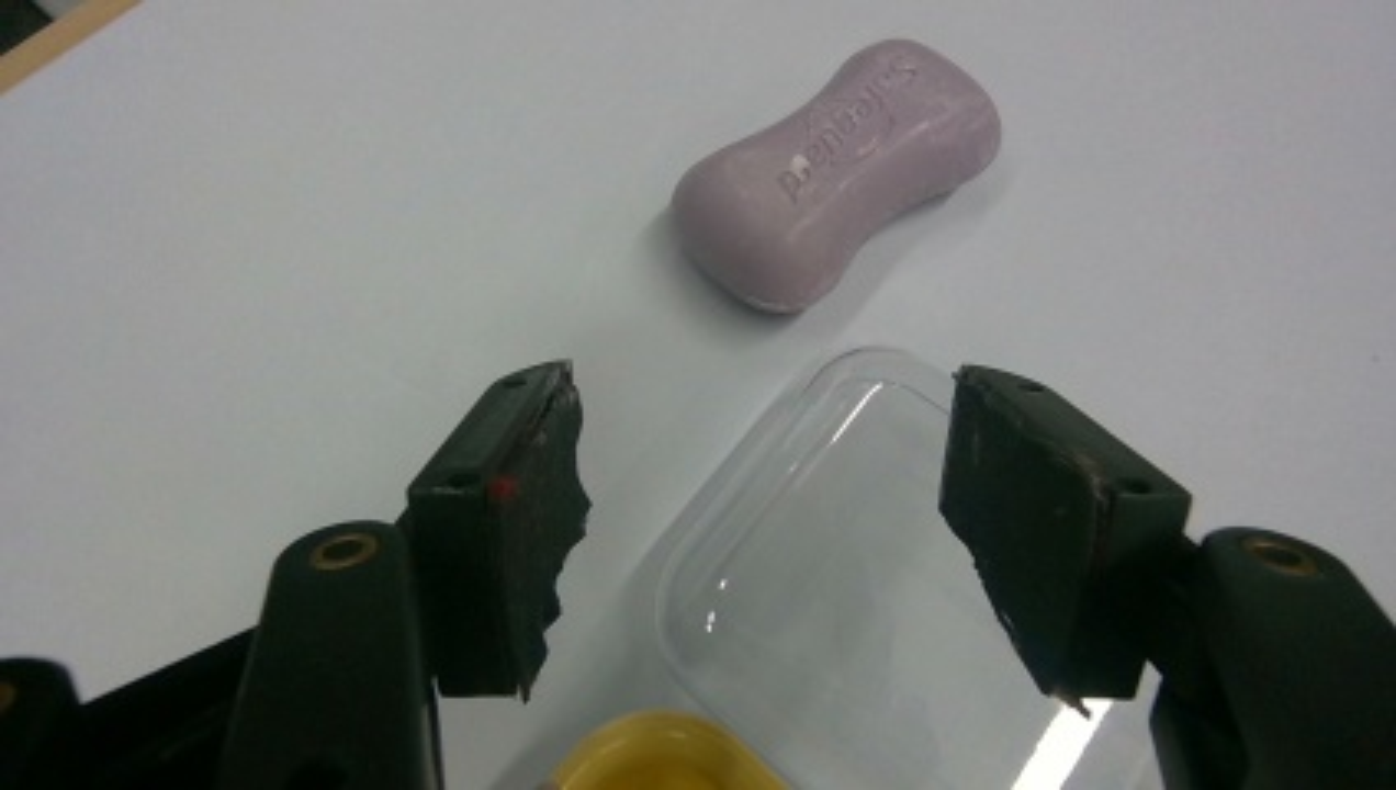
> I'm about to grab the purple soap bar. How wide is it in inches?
1.5 inches
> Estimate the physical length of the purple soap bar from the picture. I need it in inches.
3.5 inches
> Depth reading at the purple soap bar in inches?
7.1 inches
